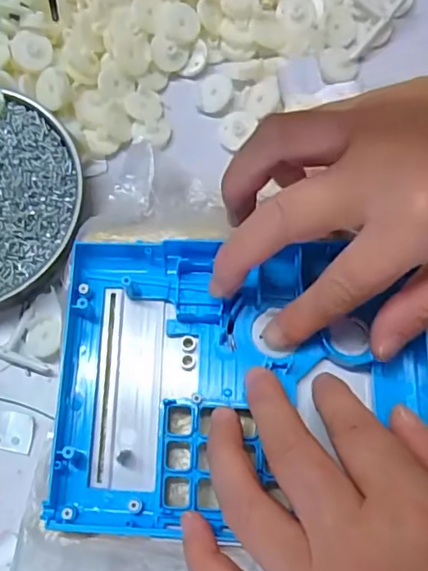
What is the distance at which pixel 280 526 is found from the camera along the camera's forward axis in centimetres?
18.7

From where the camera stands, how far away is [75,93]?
0.321 meters

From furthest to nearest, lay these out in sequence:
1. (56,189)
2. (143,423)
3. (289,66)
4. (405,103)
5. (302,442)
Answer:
(289,66)
(56,189)
(143,423)
(405,103)
(302,442)

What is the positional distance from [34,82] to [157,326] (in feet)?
0.565

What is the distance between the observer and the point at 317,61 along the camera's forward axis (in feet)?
1.120

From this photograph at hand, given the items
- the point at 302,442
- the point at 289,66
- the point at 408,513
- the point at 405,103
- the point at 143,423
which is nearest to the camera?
the point at 408,513

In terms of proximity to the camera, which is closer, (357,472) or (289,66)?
(357,472)

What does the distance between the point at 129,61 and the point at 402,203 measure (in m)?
0.204

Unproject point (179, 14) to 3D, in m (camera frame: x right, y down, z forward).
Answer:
(-0.021, -0.160, 0.334)

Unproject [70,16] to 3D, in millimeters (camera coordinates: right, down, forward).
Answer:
(-86, -159, 328)

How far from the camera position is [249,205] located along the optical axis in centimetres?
23.7

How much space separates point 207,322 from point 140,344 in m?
0.034

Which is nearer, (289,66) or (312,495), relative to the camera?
(312,495)

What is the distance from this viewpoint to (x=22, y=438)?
26.9 cm

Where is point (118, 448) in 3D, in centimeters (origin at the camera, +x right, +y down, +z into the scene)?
(-4.4, 7.5, 24.1)

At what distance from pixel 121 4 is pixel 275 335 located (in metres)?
0.221

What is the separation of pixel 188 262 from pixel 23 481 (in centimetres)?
14.0

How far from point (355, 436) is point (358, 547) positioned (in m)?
0.041

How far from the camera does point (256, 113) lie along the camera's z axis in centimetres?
32.7

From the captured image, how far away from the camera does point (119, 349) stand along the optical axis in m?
0.259

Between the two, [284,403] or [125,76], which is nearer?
[284,403]

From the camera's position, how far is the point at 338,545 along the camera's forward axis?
17.7 cm

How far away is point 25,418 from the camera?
0.895 ft
